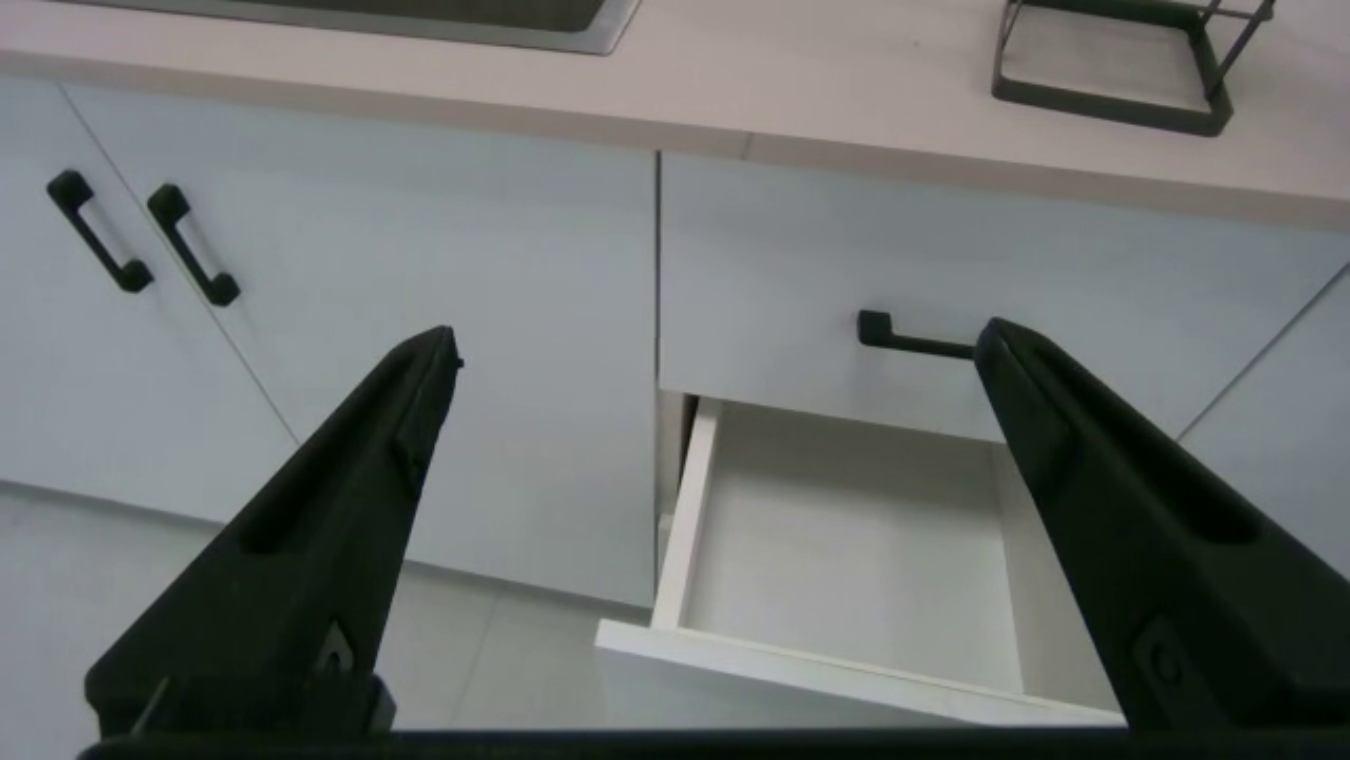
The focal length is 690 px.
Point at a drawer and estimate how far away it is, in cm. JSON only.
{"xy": [1165, 294], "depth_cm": 37.1}
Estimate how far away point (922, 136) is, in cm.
33.8
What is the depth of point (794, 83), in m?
0.365
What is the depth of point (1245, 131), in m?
0.347
